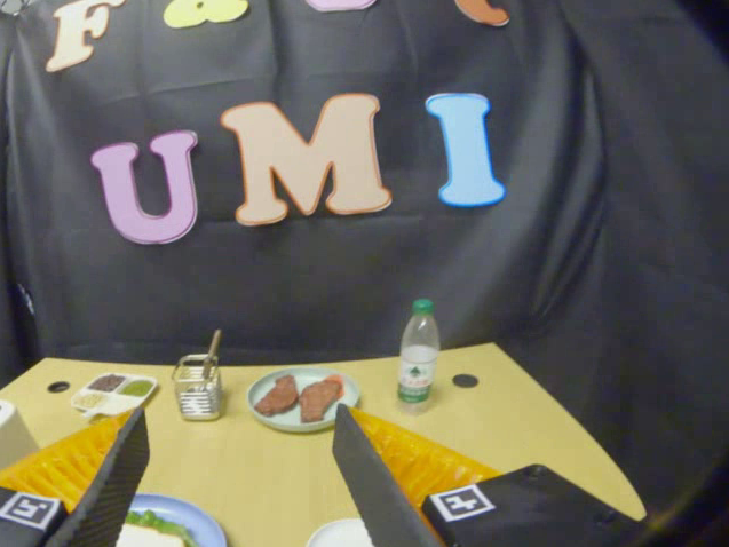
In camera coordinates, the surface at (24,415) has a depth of 0.445 metres.
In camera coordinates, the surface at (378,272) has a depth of 0.889 metres.
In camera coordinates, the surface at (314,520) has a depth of 0.372 metres.
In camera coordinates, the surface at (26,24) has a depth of 0.547 metres.
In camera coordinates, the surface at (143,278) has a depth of 0.821 metres.
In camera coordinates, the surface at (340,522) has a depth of 0.369 metres.
